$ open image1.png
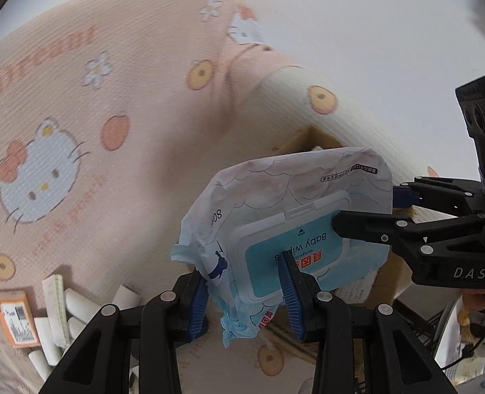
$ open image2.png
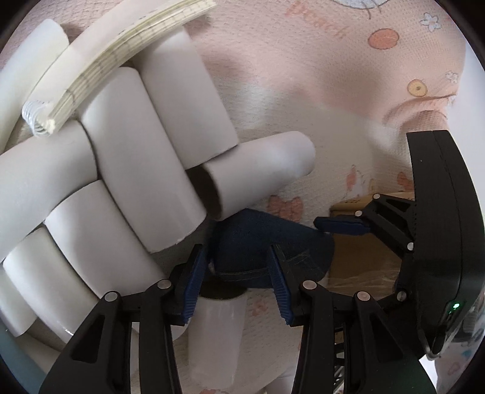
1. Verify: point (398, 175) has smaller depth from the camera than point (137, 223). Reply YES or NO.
NO
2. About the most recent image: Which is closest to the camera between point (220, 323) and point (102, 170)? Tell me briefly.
I'd say point (102, 170).
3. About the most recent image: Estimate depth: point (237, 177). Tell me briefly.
Point (237, 177) sits about 10.9cm away.
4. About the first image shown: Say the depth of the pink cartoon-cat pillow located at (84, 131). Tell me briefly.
Somewhere near 26.5cm.
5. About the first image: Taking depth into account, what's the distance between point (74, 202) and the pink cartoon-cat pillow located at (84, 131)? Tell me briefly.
About 13.2cm.
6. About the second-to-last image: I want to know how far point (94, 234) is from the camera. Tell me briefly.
It's roughly 34.2cm from the lens.
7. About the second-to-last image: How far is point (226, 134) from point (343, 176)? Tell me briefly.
Estimated: 41.1cm.
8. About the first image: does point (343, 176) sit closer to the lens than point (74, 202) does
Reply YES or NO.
YES
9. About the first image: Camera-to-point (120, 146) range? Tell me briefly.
Depth: 34.5cm.
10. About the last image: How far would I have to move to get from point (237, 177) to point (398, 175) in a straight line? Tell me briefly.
It comes to 47.7cm.
